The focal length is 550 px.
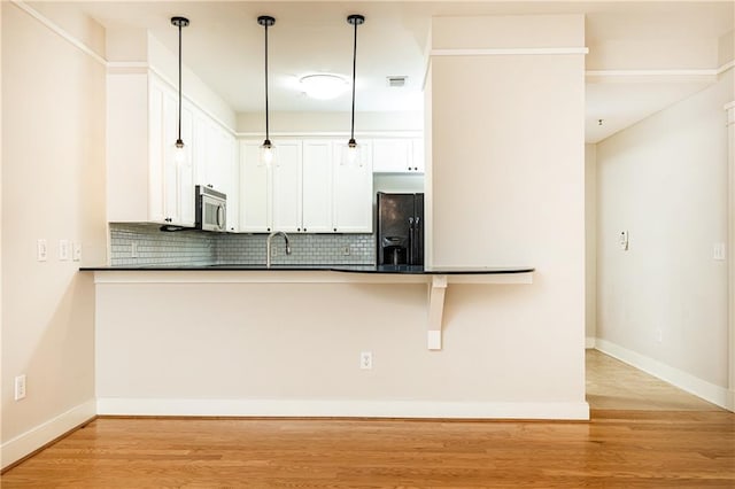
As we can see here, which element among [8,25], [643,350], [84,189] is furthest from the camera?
[643,350]

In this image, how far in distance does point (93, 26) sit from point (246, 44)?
99 centimetres

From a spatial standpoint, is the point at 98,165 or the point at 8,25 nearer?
the point at 8,25

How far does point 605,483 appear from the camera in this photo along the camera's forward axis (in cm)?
259

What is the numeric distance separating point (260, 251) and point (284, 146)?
124cm

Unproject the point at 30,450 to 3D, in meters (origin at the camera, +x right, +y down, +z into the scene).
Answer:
(-1.80, 1.10, 2.96)

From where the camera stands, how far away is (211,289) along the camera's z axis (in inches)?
141

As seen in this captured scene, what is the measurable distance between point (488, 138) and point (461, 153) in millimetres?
200

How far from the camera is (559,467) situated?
109 inches

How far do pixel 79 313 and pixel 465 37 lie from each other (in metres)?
2.99

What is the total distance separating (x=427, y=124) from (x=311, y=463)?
226 centimetres

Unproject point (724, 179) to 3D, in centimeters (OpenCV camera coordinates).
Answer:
(258, -47, 400)

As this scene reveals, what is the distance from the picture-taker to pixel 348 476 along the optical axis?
266 centimetres

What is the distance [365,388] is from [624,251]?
3495 millimetres

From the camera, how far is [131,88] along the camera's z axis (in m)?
3.74

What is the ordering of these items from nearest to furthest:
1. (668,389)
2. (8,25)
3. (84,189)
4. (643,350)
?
(8,25), (84,189), (668,389), (643,350)

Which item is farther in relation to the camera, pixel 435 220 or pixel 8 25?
pixel 435 220

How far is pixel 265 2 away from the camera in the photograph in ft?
11.0

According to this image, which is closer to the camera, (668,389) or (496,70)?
(496,70)

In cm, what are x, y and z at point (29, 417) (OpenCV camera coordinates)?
(-182, 93, 298)

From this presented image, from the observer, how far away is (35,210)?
3.02m

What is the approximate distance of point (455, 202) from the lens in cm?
353

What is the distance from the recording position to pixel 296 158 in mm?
5953
